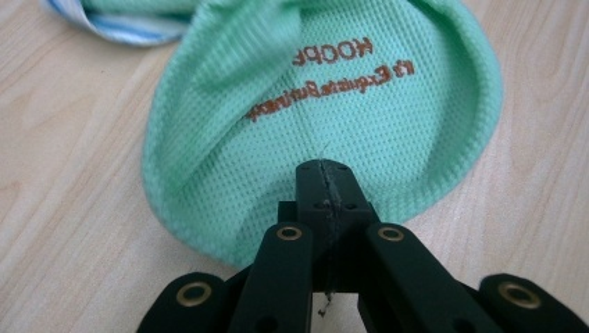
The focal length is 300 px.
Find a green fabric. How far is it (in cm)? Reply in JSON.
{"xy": [406, 128], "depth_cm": 11.9}
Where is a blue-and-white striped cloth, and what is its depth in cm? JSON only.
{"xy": [146, 31], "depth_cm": 13.0}
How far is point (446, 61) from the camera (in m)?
0.126
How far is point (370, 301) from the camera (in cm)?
6.9
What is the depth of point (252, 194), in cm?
9.5
